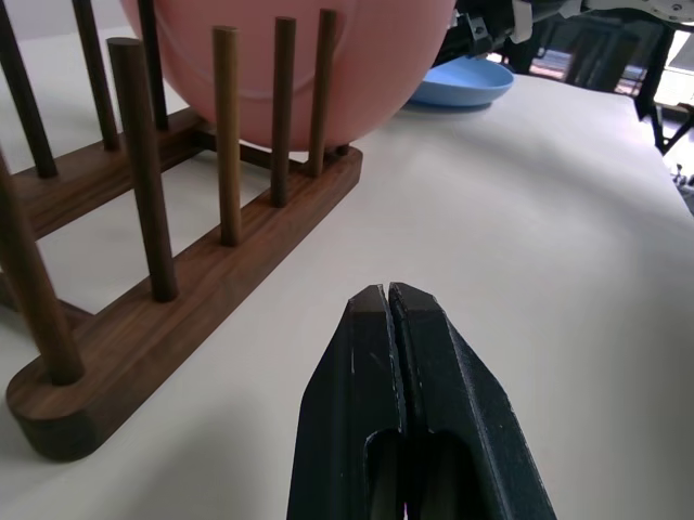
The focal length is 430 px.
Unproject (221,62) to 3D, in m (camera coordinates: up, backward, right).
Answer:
(0.072, -0.152, -0.045)

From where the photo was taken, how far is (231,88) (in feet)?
0.518

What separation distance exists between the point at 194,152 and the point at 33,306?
0.211m

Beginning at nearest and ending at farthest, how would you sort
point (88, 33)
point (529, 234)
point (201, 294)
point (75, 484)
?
point (75, 484) → point (201, 294) → point (88, 33) → point (529, 234)

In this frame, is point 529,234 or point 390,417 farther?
point 529,234

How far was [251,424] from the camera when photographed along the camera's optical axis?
146 millimetres

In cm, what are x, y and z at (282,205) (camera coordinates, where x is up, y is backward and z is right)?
(2.9, -22.0, -3.3)

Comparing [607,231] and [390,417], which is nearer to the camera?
[390,417]

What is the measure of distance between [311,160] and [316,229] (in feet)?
0.130

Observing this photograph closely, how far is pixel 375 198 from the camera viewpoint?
283 millimetres

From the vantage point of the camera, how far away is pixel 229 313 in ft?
0.606

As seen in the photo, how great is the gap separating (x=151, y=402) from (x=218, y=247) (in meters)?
0.069

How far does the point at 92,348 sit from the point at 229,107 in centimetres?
9.7

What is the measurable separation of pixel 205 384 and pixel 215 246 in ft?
0.198

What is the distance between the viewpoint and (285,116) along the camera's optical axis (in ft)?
0.644

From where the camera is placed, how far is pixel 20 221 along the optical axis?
0.100 m

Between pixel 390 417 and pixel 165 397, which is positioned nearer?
pixel 390 417

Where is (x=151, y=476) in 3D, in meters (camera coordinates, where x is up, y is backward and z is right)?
(-0.065, -0.128, -0.059)

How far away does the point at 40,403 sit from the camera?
0.391ft

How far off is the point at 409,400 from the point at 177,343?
115 millimetres

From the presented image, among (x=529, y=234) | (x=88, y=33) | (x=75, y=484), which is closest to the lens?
(x=75, y=484)

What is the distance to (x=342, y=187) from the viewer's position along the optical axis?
0.271 meters

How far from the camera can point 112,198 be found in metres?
0.246
